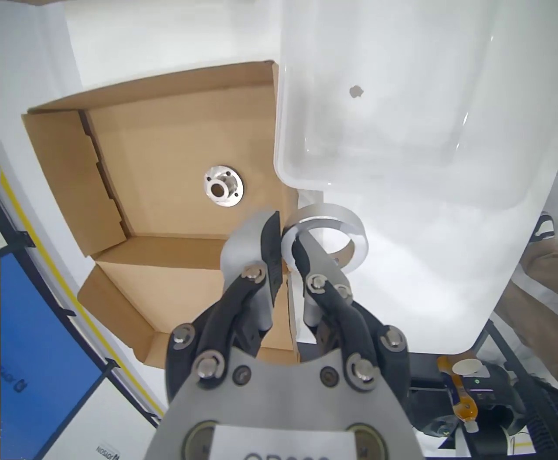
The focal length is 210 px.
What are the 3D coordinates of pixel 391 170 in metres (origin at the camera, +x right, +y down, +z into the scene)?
(0.134, -0.071, 0.242)

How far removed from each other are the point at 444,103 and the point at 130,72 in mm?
355

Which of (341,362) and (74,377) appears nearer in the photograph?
(341,362)

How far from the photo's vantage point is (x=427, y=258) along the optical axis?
0.935 feet

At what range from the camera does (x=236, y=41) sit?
8.15 inches

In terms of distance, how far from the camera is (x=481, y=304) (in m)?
0.300

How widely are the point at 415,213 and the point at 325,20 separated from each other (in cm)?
23.3

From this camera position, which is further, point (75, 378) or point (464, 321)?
point (75, 378)

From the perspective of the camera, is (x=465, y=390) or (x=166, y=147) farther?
(x=465, y=390)

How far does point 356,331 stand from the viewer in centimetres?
7.1

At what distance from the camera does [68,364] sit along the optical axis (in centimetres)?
150.2

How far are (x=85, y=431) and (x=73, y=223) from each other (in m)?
2.435

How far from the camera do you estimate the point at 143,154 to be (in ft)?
0.929

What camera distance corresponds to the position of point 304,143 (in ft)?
0.798

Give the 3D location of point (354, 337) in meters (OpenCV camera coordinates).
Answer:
(0.026, 0.036, 0.069)

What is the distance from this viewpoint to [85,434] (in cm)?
148.6

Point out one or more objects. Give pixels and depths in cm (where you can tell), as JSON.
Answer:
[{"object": "ring", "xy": [348, 228]}, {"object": "flange", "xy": [224, 186], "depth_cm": 26.4}]

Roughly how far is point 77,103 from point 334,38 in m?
0.305
